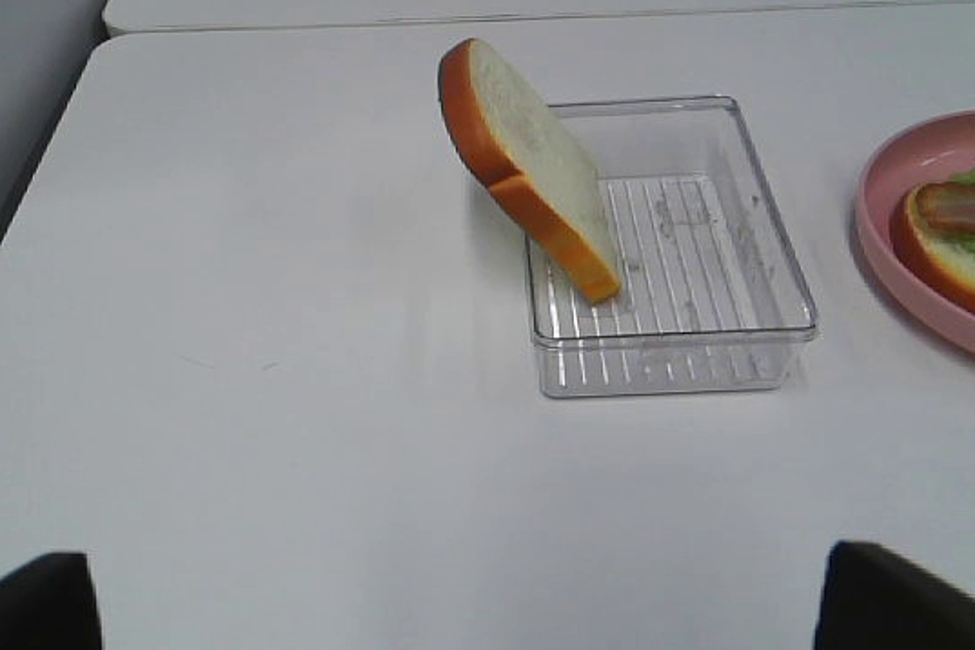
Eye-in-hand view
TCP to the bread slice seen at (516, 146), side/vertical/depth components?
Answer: Right: 1.3 inches, then up: 0.8 inches, then forward: 13.7 inches
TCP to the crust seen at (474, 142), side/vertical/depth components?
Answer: Right: 0.5 inches, then up: 1.0 inches, then forward: 13.0 inches
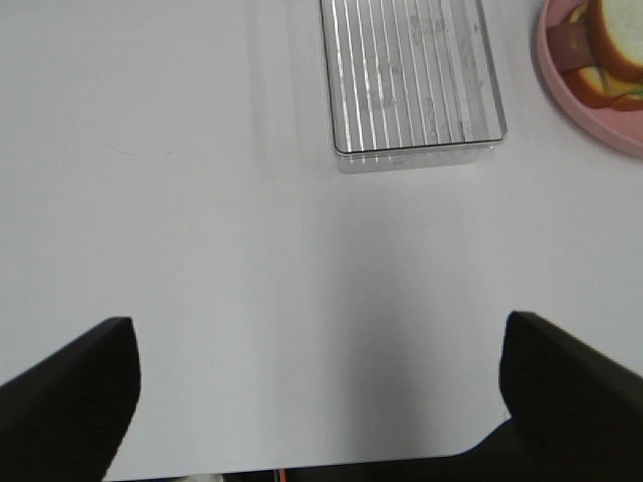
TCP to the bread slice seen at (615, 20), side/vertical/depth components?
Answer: Right: 9.4 inches, then up: 3.1 inches, then forward: 12.7 inches
